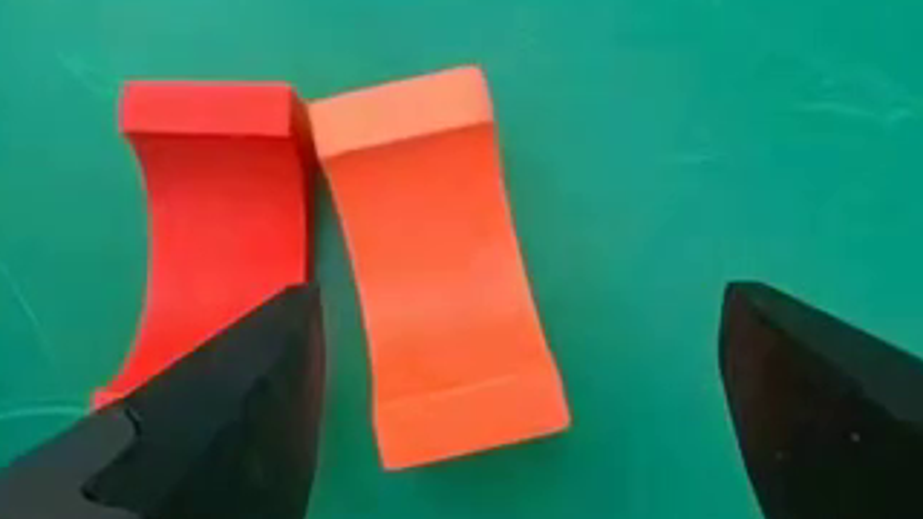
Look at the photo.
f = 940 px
### Along the viewing direction, how far away is the red block @ (214,136)?
(A) 263 mm (B) 167 mm (C) 67 mm (D) 106 mm
B

### need to line the fingers up with the red block @ (214,136), which way, left or right?
(A) right (B) left
B

